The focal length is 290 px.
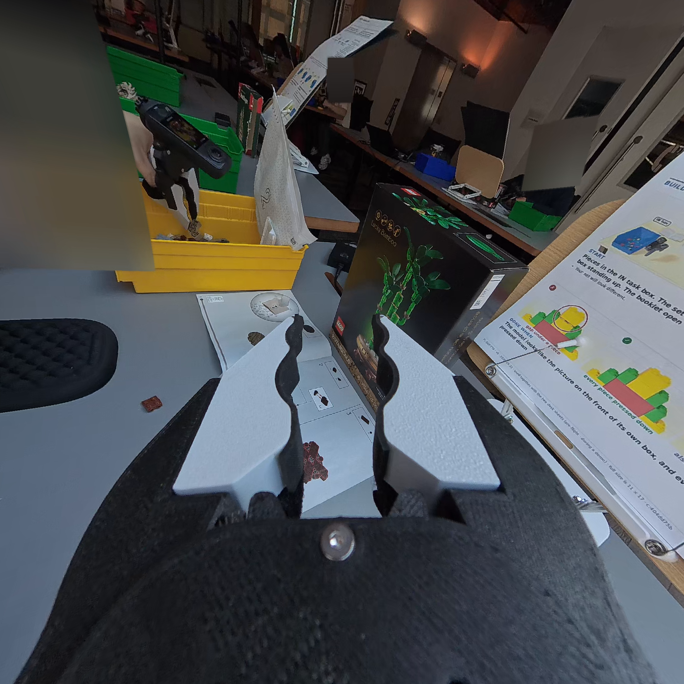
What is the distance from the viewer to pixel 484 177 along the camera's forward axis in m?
1.805

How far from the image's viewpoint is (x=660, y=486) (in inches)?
9.70

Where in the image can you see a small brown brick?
(151, 404)

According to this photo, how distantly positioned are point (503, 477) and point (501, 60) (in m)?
7.006

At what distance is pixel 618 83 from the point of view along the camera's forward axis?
3.198 metres

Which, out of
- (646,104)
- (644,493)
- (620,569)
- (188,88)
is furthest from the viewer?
(646,104)

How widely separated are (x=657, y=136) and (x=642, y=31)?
111.5cm

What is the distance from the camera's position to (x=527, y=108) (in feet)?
13.191

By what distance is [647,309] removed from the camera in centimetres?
27.1

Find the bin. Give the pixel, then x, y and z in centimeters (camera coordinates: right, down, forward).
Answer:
[222,274], at (-20.7, -11.7, 49.6)

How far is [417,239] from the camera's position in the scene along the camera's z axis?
306 millimetres

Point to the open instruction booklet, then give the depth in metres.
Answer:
[333, 407], 0.412 metres

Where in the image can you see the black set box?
(418,296)

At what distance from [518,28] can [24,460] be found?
710.8cm

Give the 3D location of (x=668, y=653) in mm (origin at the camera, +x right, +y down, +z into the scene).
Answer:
(352, 336, 310)

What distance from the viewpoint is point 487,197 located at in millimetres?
1886

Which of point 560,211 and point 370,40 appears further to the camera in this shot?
point 560,211

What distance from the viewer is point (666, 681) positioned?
290 millimetres

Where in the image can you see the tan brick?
(194, 228)

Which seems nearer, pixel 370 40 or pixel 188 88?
pixel 370 40

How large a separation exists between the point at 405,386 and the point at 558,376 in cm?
30.8

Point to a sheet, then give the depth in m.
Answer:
(592, 351), 0.295 m

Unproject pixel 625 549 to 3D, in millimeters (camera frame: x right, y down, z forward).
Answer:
(378, 278, 383)
